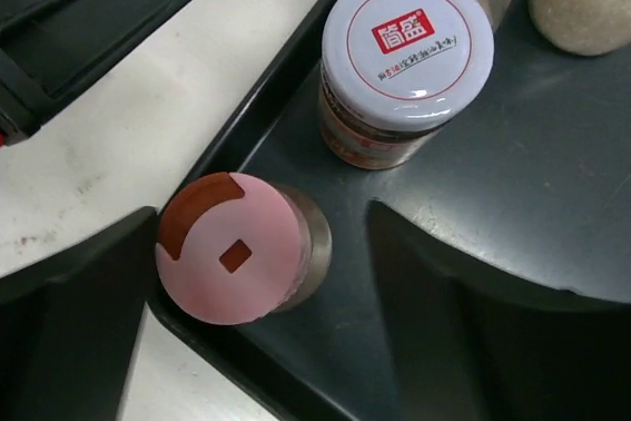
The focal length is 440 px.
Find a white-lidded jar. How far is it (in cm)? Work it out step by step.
Position in the image: (410, 45)
Opposite edges: (337, 1), (446, 121)
Size in pixels = sqrt((446 - 337)^2 + (121 - 1)^2) = 162 px
Actual size: about 6.0 cm
Distance from the camera = focal length * actual size / size in pixels = 440 * 6.0 / 162 = 16.3 cm
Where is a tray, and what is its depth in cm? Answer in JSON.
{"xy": [315, 360], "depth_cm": 22.6}
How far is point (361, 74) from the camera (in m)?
0.16
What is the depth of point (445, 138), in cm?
24.4
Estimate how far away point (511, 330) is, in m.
0.06
